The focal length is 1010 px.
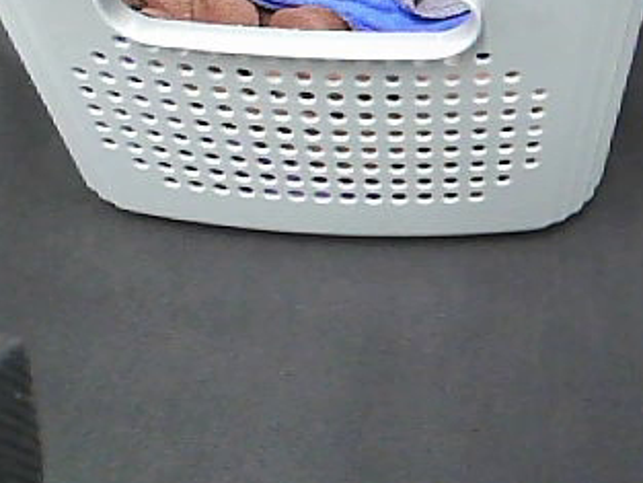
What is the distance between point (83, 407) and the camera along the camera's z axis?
40.4 centimetres

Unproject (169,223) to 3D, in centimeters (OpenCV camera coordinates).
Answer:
(-6.5, -0.8, 44.8)

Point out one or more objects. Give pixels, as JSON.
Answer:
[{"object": "brighter blue cloth", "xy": [385, 9]}]

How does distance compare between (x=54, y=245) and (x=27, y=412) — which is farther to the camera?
(x=54, y=245)

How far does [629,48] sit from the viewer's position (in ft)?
1.13

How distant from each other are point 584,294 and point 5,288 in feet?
0.77

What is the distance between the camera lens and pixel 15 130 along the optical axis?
48.6cm

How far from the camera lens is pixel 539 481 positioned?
1.215 ft

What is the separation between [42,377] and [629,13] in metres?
0.26

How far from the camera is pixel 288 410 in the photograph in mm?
395

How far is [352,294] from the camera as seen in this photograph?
1.379 ft

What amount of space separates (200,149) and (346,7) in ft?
0.31

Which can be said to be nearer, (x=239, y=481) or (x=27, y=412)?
(x=27, y=412)

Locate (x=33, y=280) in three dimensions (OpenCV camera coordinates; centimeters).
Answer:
(-11.7, 1.5, 43.8)

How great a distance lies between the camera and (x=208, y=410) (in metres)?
0.40

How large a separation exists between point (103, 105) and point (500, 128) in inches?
5.73

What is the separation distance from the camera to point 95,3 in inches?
12.77

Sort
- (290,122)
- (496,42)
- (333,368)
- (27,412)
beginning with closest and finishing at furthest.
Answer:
(27,412)
(496,42)
(290,122)
(333,368)
